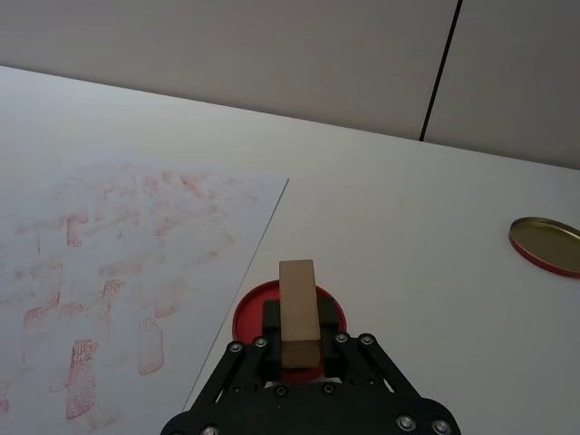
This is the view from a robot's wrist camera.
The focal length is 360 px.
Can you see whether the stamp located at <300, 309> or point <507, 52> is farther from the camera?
Point <507, 52>.

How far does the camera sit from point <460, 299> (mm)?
~232mm.

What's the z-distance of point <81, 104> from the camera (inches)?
~18.4in.

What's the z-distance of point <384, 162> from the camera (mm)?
~383mm.

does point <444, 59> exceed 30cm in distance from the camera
Yes.

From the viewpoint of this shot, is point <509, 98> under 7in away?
No.

